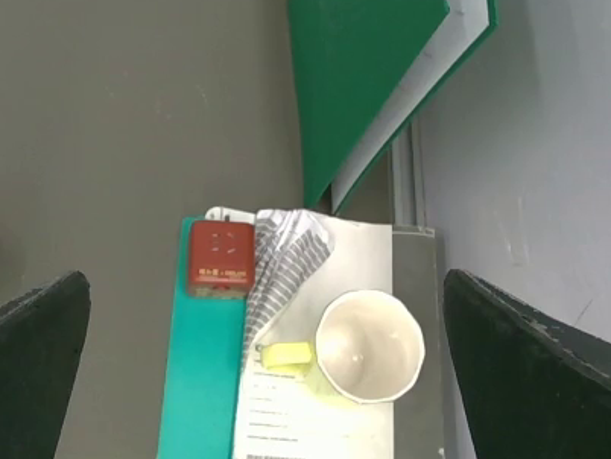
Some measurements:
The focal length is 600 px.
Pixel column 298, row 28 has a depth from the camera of 65 centimetres.
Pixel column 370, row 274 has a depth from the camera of 59 centimetres.
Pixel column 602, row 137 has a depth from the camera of 43 centimetres.
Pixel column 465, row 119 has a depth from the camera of 61 centimetres.
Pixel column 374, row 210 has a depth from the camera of 63 centimetres.
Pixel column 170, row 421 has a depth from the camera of 51 centimetres.
